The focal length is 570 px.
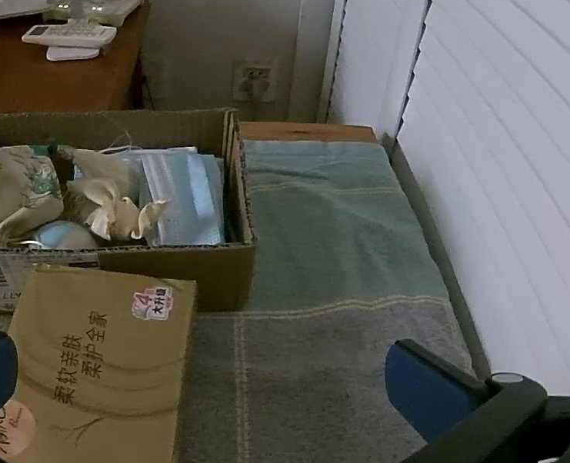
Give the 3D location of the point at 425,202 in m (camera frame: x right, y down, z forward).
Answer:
(0.122, -0.024, 0.492)

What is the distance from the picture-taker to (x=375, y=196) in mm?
473

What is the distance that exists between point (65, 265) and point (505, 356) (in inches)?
10.90

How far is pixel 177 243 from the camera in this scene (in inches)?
13.09

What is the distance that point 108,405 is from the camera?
242 millimetres

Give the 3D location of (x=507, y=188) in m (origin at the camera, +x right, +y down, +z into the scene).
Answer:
(0.146, -0.026, 0.356)

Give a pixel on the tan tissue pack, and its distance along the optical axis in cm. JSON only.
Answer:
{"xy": [105, 378], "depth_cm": 25.2}

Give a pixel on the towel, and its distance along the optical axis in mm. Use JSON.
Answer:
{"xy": [324, 320], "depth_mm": 368}

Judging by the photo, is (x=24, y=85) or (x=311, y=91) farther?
(x=311, y=91)

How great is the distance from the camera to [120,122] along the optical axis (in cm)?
40.1

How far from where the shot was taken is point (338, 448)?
302mm

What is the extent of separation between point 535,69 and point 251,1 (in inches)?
29.41

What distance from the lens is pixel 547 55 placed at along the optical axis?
30.2cm

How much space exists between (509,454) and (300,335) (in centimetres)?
28.2

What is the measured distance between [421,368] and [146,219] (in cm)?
24.0

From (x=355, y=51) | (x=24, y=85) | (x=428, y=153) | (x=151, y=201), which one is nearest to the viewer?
(x=151, y=201)

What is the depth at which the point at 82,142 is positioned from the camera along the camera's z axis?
0.404 meters

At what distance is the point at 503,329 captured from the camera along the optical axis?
354 mm

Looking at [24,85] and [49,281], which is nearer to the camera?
[49,281]

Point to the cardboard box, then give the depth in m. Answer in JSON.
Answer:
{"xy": [78, 278], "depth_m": 0.294}
